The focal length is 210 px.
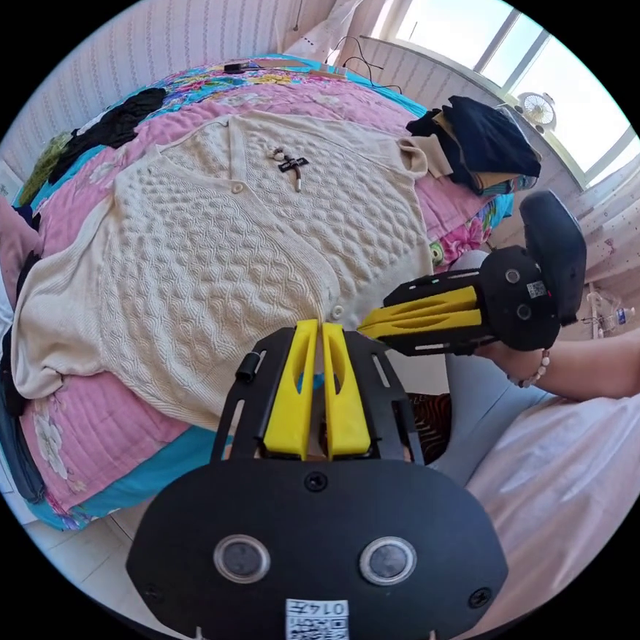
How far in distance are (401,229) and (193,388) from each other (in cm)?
36.6

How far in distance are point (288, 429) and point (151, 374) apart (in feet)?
0.741

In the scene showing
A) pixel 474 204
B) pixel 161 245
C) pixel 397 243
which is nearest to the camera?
pixel 161 245

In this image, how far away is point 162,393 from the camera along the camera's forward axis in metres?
0.188

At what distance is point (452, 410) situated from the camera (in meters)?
0.283

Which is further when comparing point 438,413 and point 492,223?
point 492,223

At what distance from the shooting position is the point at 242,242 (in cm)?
24.8

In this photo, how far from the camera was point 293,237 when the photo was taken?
0.261m

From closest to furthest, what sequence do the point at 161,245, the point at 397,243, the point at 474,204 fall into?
the point at 161,245
the point at 397,243
the point at 474,204

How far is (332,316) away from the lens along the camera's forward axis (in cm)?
25.6

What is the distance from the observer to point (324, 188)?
0.963 feet

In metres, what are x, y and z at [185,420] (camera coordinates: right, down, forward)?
(-0.154, 0.115, 0.190)

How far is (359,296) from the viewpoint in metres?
0.274

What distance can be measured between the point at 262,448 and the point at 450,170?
2.068 feet

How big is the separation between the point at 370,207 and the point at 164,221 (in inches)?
12.82

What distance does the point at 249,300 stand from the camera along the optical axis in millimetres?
229

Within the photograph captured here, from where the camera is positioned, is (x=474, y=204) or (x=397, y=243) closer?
(x=397, y=243)

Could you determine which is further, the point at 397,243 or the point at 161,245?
the point at 397,243

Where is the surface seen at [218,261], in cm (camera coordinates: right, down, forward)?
(-12.8, -7.4, 23.5)

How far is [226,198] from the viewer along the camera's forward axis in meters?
0.264

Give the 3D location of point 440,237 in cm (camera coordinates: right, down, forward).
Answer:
(24.3, -16.7, 35.6)

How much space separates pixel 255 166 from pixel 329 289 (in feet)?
0.864

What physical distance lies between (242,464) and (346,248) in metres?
0.266
